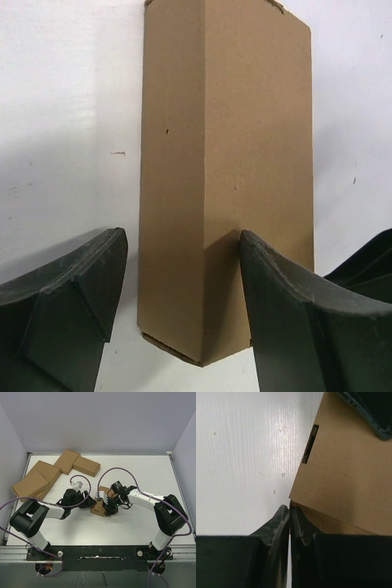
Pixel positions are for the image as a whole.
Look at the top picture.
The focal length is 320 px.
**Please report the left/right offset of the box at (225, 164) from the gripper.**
Something like 2 centimetres to the right.

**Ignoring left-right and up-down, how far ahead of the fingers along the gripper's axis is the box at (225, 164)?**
2 centimetres more.

